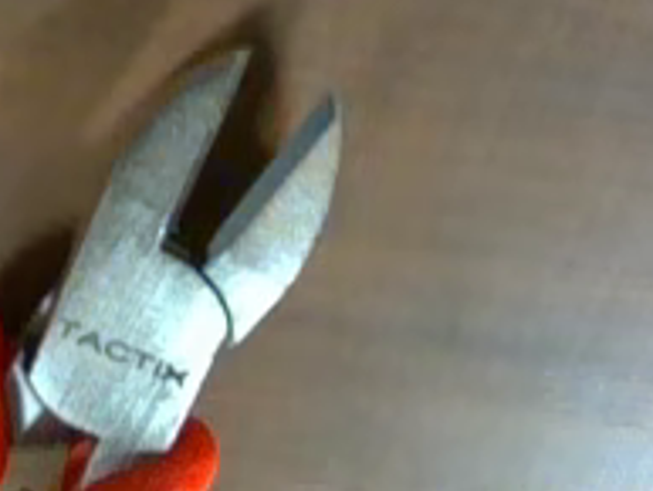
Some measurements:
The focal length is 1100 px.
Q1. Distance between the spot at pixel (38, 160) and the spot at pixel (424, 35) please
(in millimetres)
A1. 31 mm.

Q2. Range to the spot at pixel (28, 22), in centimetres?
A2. 8.0 cm.

